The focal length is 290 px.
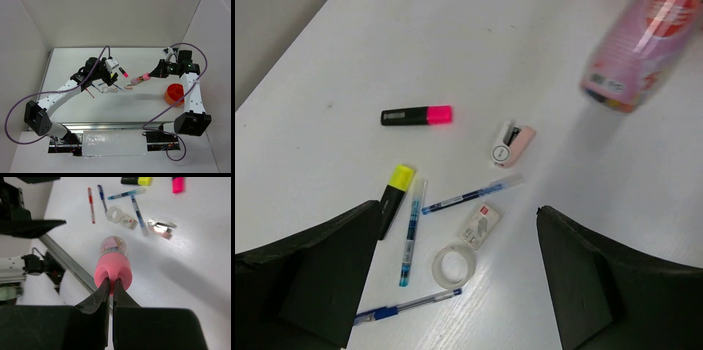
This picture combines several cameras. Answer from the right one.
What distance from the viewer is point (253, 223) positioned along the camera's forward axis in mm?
421

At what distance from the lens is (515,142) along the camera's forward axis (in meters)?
0.370

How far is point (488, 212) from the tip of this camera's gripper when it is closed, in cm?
21.6

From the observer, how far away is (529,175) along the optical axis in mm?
380

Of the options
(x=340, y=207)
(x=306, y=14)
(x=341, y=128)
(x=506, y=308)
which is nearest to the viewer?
(x=506, y=308)

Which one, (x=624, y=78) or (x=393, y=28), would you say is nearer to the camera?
(x=624, y=78)

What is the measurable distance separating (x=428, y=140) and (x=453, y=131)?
0.126ft

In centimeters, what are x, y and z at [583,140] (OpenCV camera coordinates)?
(15.3, -5.0, 38.2)

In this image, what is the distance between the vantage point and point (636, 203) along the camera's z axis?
35.3cm

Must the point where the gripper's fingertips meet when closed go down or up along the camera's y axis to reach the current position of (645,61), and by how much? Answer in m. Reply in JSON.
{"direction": "up", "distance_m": 0.085}

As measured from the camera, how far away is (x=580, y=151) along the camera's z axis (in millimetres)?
379

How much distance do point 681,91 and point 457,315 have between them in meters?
0.413

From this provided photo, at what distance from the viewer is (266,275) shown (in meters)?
0.067

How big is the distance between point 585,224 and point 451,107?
243 mm

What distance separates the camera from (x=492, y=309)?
0.348 m

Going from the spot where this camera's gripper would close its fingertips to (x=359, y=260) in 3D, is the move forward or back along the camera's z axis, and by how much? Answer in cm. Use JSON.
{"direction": "back", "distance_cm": 2.7}

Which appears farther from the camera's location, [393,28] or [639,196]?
[393,28]

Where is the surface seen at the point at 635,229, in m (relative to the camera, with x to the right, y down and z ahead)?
(0.203, 0.064, 0.347)

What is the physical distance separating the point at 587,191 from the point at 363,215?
0.309 metres

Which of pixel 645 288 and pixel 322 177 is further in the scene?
pixel 322 177

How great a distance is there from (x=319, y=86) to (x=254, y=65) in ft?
0.420

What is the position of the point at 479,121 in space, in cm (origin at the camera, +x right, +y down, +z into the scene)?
(1.5, -7.9, 40.9)

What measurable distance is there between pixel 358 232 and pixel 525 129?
292 millimetres

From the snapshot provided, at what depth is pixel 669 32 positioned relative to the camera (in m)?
0.159

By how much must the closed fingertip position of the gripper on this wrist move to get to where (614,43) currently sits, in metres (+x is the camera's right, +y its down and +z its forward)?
(0.096, -0.100, 0.026)

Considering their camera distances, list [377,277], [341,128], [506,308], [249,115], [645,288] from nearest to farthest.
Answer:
[645,288]
[506,308]
[377,277]
[341,128]
[249,115]

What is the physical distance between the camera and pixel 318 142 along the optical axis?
1.441 feet
